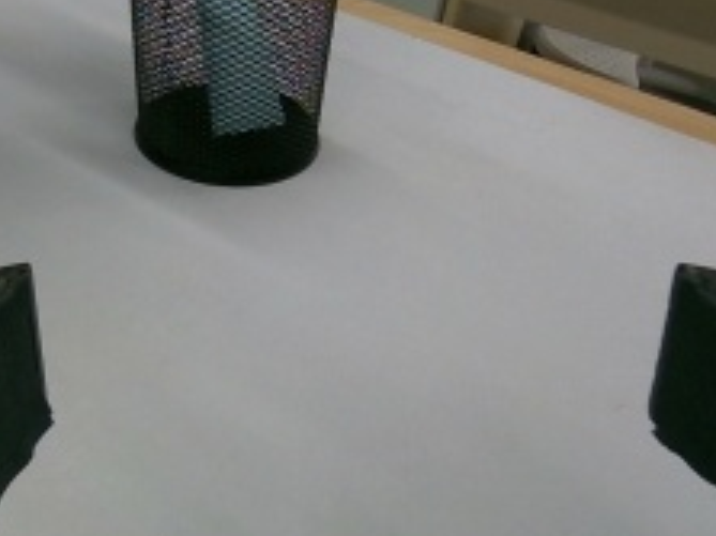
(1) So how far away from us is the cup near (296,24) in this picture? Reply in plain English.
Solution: 10.0 inches from the camera.
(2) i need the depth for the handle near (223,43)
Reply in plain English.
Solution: 9.7 inches or so.
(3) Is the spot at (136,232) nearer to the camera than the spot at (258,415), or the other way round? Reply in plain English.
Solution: The spot at (258,415) is the nearer one.
